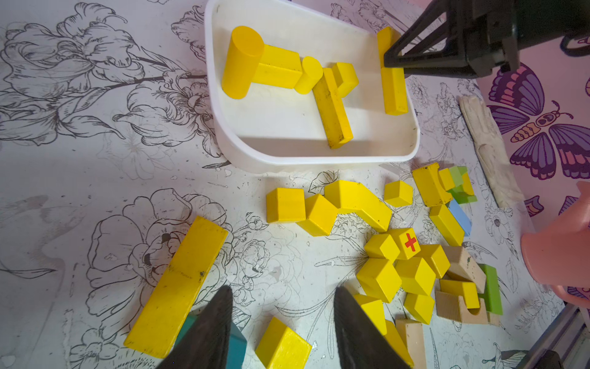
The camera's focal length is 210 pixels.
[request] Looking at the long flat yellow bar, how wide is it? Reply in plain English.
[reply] It measures about 2.9 centimetres.
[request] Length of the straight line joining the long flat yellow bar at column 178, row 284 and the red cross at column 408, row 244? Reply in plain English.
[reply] I'd say 24.7 centimetres.
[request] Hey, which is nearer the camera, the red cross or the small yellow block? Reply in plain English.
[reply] Pretty sure it's the small yellow block.
